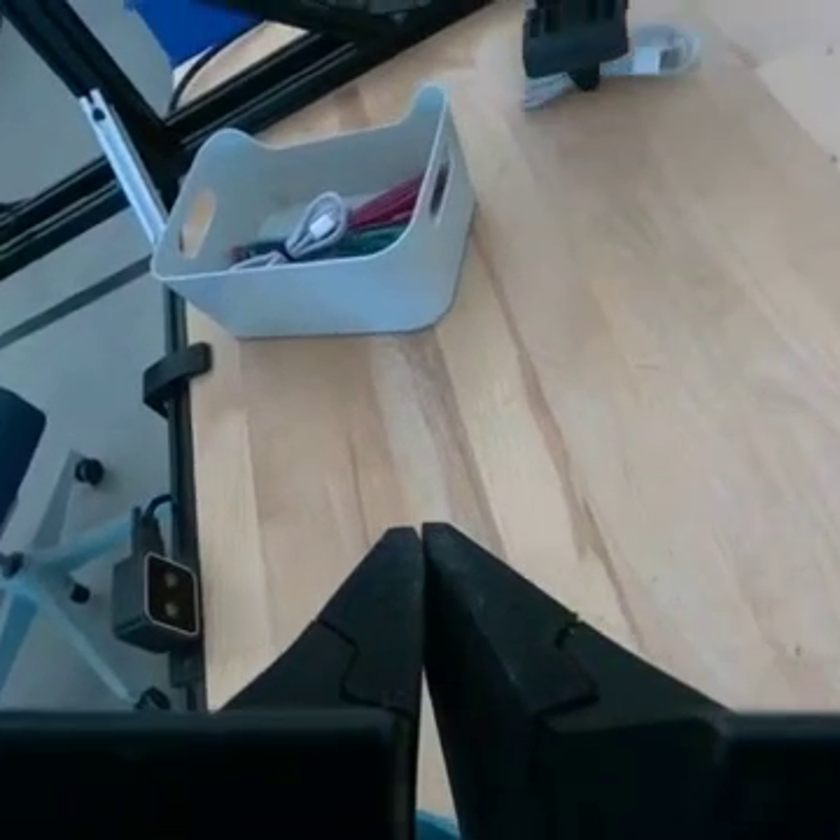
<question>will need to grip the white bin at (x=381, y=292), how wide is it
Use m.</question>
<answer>0.218 meters</answer>
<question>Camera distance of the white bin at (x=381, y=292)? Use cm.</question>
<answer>45.0 centimeters</answer>
